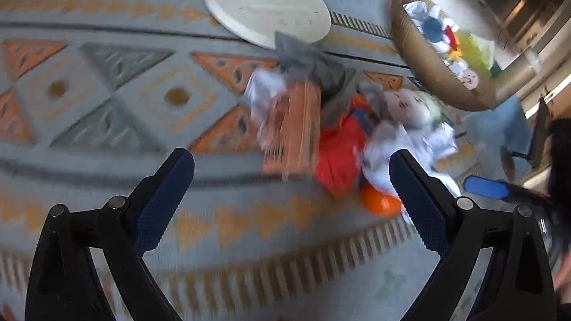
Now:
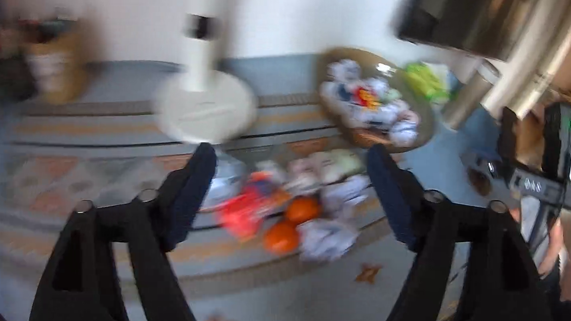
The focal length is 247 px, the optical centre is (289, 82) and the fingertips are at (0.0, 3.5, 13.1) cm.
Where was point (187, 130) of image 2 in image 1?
[249, 24]
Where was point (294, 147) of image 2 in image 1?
[372, 78]
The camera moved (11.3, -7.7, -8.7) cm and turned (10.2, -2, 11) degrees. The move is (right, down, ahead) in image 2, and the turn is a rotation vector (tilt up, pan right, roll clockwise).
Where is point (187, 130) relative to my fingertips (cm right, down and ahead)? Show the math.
Same point in image 1: (249, 24)
Lens distortion: too large to triangulate
Estimated depth ≈ 32.9 cm
Right of the camera ≈ -14.6 cm
Down from the camera ≈ 6.9 cm
Offset = (right, down, depth) − fingertips = (-14.6, 6.9, 32.9) − (0.0, 3.5, 13.1) = (-14.6, 3.4, 19.8) cm
Between the fingers? no
